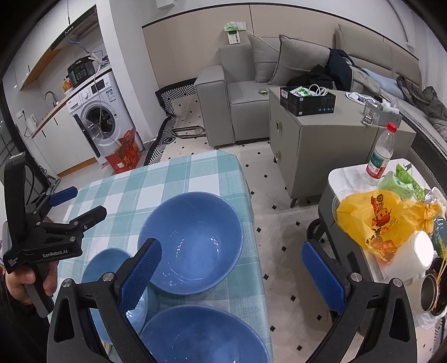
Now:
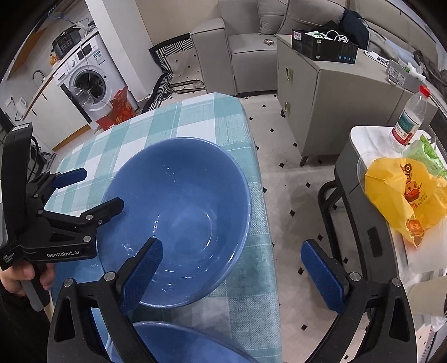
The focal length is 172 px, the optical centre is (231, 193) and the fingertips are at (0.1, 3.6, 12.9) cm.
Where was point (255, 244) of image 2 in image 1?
[246, 263]
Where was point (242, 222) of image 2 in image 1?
[236, 248]
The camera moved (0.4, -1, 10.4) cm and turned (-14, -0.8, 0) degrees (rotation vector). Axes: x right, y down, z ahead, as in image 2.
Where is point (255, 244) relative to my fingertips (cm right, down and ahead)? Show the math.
In image 1: (246, 263)
Lens distortion: too large to triangulate
Depth ≈ 19.8 cm
Right of the camera ≈ 2.9 cm
Down from the camera ≈ 6.2 cm
Offset = (right, down, depth) − fingertips = (2.9, 6.2, 19.8) − (0.1, 3.6, 12.9) = (2.8, 2.6, 6.9) cm
Would closing now pinch that exact spot? no
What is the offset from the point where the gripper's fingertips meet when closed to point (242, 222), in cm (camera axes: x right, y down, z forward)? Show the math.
In image 1: (236, 248)
Lens distortion: too large to triangulate
Depth ≈ 13.3 cm
Right of the camera = (x − centre x) × depth / focal length = (242 − 231) × 13.3 / 172 = 0.9 cm
Down from the camera = (y − centre y) × depth / focal length = (222 − 193) × 13.3 / 172 = 2.2 cm
Offset = (right, down, depth) − fingertips = (0.9, 2.2, 13.3) − (0.1, 3.6, 12.9) = (0.8, -1.4, 0.4) cm
Would closing now pinch that exact spot? maybe
